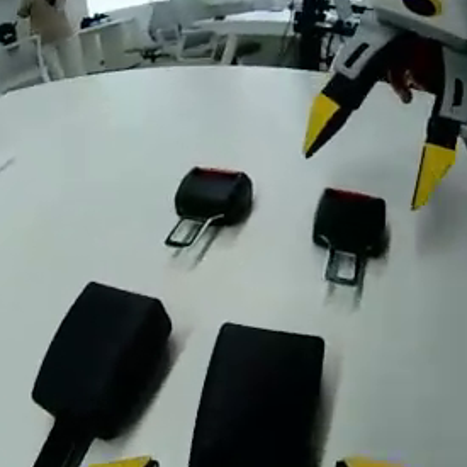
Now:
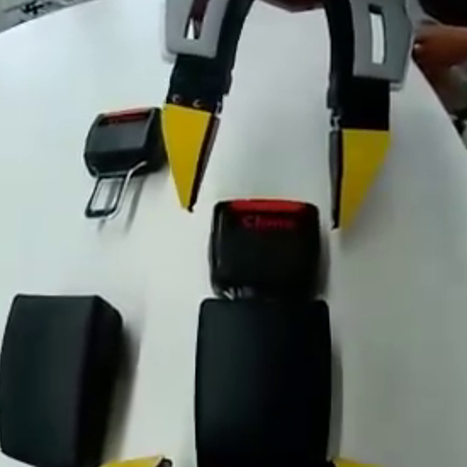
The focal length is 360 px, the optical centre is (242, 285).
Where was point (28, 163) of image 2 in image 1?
[124, 191]
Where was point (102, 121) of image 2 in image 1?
[196, 172]
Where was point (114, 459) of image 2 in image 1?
[126, 438]
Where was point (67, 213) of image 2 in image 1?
[147, 238]
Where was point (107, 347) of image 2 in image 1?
[153, 343]
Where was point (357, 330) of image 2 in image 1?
[369, 386]
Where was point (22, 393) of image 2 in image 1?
[70, 355]
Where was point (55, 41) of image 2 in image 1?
[167, 93]
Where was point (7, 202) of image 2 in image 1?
[98, 216]
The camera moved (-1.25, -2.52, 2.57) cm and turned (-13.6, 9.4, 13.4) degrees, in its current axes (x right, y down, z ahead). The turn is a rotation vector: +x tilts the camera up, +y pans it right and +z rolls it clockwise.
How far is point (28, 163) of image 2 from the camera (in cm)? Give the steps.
Match in image 1: (124, 191)
Lens distortion: too large to triangulate
Estimated depth ≈ 22.9 cm
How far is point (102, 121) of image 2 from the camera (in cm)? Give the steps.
Match in image 1: (196, 172)
Lens distortion: too large to triangulate
Estimated depth ≈ 20.8 cm
